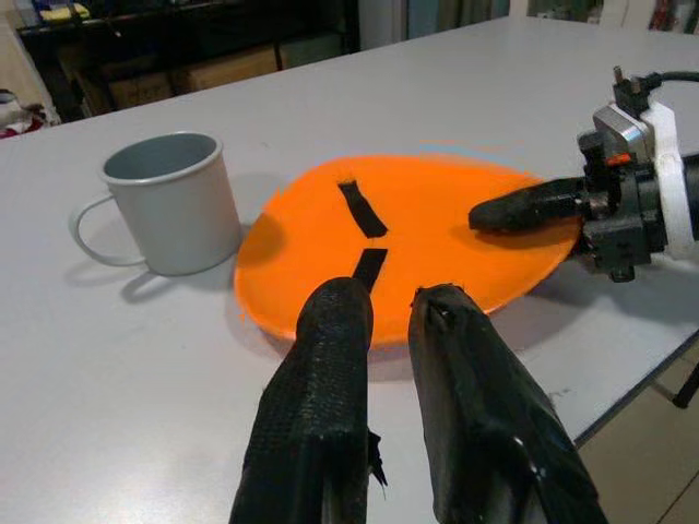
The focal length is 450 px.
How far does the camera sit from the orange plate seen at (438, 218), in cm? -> 32.6 cm
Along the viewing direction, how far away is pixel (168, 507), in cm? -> 19.4 cm
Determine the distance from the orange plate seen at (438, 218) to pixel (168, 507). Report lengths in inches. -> 9.4 in
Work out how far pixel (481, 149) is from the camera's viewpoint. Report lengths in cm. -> 44.2 cm
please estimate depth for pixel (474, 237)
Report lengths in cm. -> 30.3 cm
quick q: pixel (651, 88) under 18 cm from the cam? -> no
